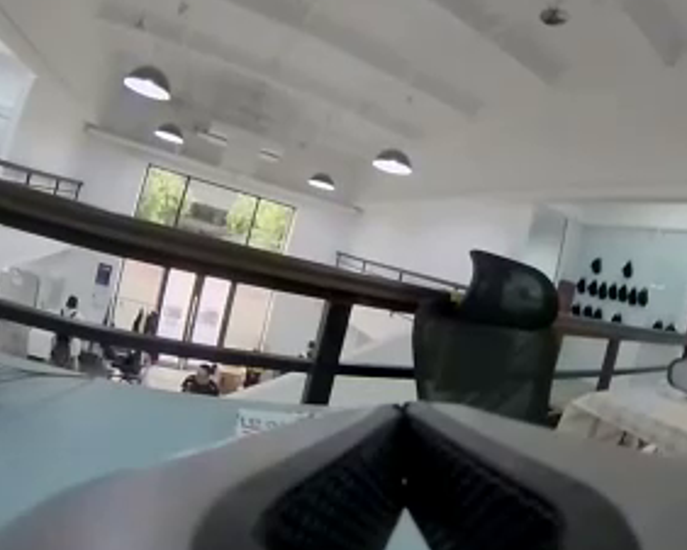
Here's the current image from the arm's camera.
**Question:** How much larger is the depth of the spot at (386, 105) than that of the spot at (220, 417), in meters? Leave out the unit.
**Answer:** 4.09

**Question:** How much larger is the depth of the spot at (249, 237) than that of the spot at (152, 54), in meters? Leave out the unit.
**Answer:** 1.99

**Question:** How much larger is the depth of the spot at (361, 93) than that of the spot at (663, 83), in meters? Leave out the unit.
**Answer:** 2.19

